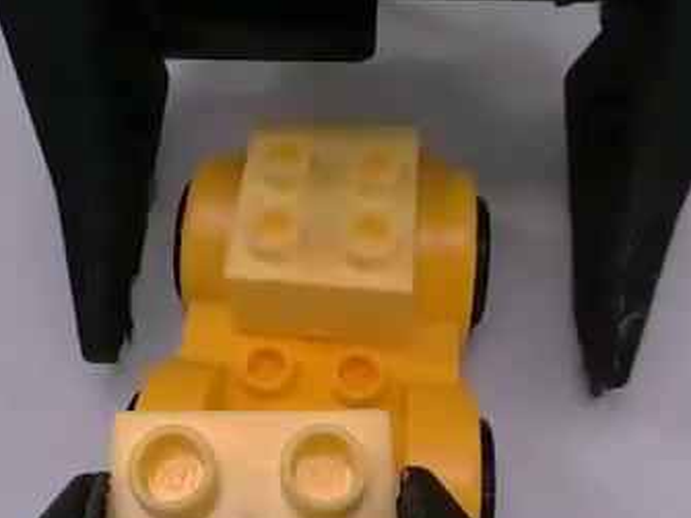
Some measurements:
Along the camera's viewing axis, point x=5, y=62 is twenty-two centimetres out.
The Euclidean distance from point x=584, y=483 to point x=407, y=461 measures five centimetres.
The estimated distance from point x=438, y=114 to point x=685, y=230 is six centimetres.
